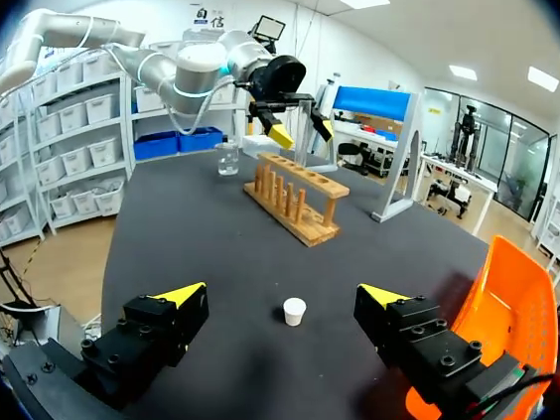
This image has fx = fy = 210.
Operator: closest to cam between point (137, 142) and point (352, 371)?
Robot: Checking point (137, 142) against point (352, 371), the one with less depth is point (352, 371).
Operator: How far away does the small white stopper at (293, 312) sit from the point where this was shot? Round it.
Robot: Relative to the camera, the small white stopper at (293, 312) sits at a depth of 18 centimetres.
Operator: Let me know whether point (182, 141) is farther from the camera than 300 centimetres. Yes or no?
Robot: no
